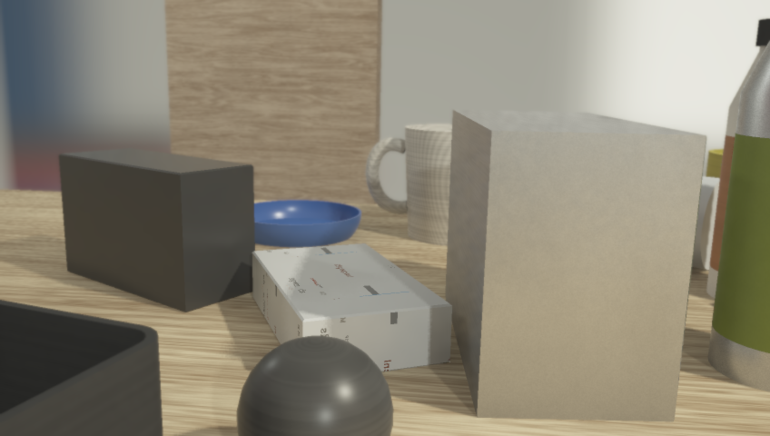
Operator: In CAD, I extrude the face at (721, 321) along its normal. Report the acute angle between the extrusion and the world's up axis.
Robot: about 90°
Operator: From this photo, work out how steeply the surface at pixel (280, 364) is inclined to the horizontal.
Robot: about 36°
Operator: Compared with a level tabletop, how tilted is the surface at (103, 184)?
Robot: about 90°
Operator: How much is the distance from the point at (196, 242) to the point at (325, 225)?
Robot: about 5.4 inches
